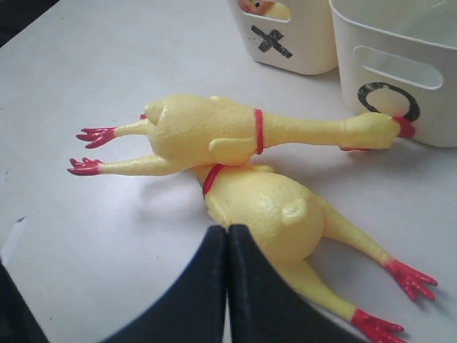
So is the rubber chicken near (288,219) left of the fingers, or right of them?
A) left
B) right
Answer: B
how far is the rubber chicken near (288,219) in front of gripper along the direction its pointing
A) 27 cm
B) 16 cm
C) 9 cm
D) 46 cm
Answer: B
